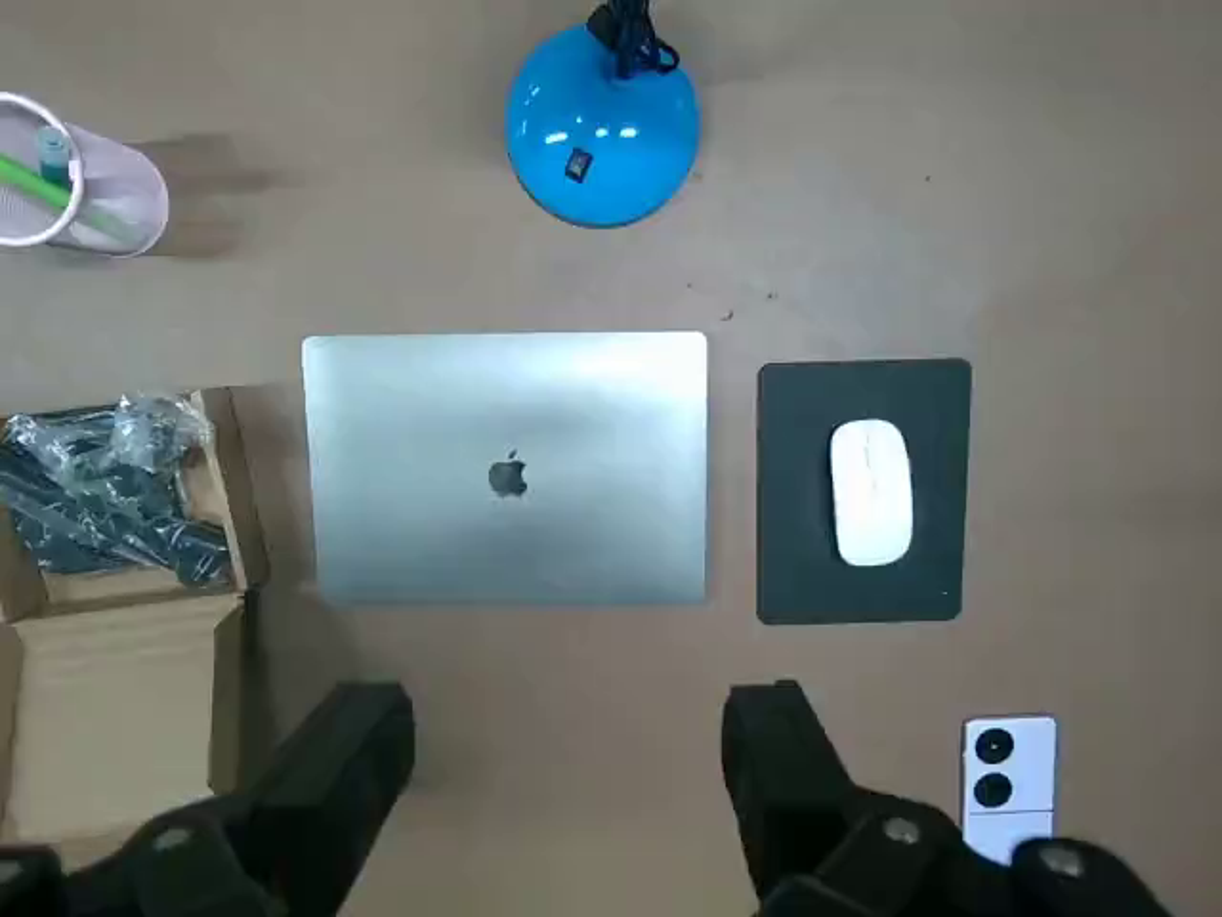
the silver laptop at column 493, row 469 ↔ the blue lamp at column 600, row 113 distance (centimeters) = 27.1
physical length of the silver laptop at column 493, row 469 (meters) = 0.303
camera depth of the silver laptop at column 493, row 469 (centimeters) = 56.8
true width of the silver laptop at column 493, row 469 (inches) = 8.2
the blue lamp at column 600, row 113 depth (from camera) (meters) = 0.525
